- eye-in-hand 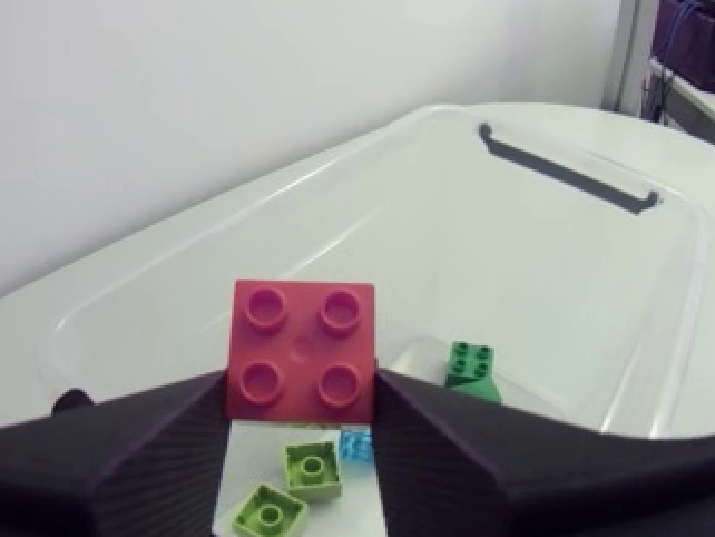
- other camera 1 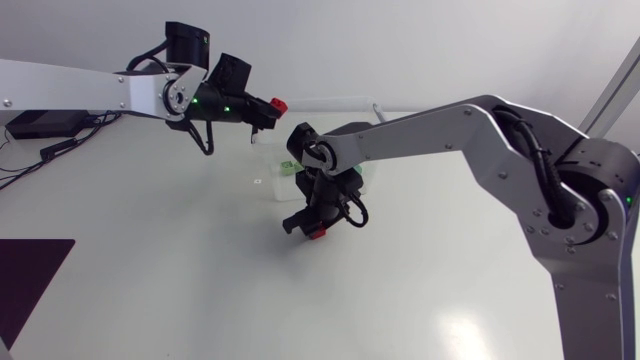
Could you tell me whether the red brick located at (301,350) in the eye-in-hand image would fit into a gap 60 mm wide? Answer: yes
